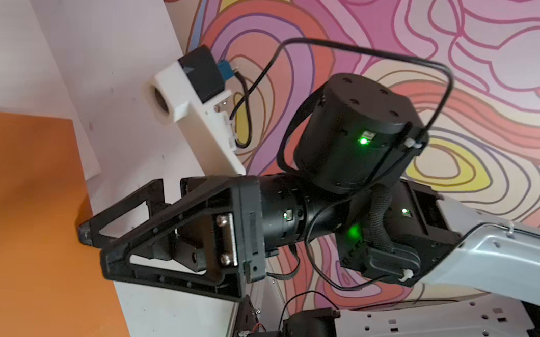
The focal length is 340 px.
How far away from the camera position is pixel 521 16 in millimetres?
602

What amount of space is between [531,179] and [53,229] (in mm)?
743

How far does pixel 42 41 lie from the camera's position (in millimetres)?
259

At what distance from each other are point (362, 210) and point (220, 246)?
0.475ft

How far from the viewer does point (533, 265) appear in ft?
1.10

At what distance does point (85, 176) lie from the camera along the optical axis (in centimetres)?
26.7

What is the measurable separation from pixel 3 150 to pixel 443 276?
0.36 meters

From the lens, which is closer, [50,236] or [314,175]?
[50,236]

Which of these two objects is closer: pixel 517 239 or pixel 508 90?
pixel 517 239

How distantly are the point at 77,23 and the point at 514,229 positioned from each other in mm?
435

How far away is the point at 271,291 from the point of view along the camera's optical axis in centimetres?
72.8

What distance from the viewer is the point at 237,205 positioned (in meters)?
0.19

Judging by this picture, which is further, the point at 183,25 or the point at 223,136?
the point at 183,25

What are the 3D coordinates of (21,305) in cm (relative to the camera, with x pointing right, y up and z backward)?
(-15.4, -7.8, -17.8)

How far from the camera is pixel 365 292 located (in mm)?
789

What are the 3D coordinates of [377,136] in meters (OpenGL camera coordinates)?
(0.067, 0.018, -0.251)

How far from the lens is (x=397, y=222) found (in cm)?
29.8

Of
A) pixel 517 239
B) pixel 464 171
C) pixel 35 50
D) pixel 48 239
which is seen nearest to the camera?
pixel 48 239

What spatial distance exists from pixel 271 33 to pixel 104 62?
347mm

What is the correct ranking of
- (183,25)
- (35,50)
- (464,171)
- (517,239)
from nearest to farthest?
(35,50) < (517,239) < (183,25) < (464,171)

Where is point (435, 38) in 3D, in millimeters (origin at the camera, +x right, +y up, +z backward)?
(240, 178, -616)

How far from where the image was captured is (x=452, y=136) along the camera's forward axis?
66.4 centimetres

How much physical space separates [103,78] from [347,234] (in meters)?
0.27
